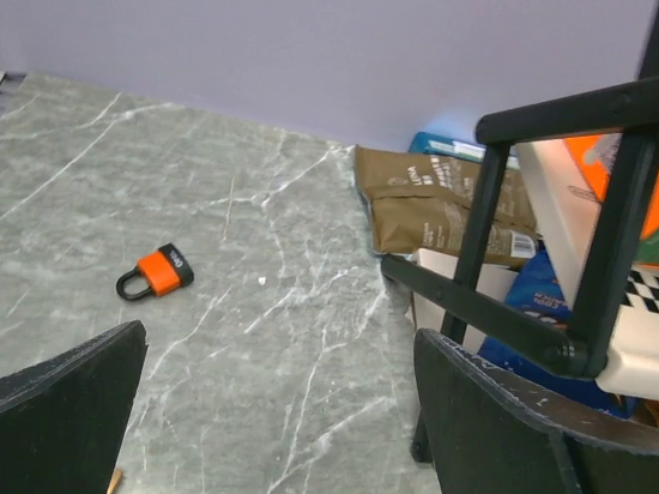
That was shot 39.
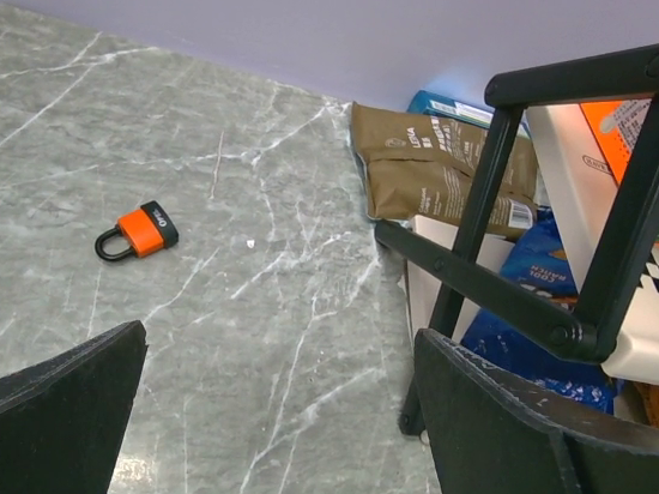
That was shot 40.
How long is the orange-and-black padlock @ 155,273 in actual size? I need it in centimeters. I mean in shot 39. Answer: 7.2 cm.
